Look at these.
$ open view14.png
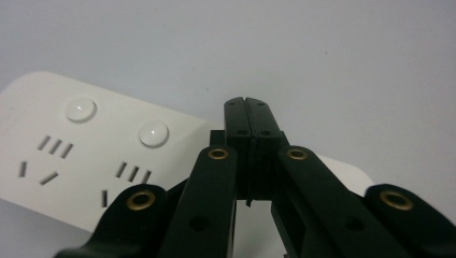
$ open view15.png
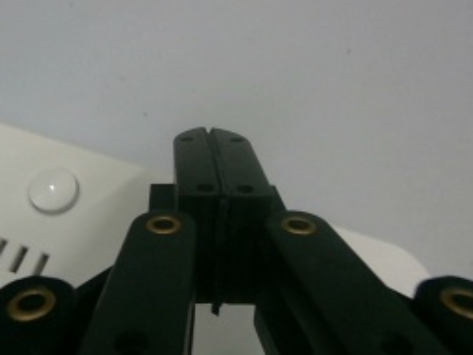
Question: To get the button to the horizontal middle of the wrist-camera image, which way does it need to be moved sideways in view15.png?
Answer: right

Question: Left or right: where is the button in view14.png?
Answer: left

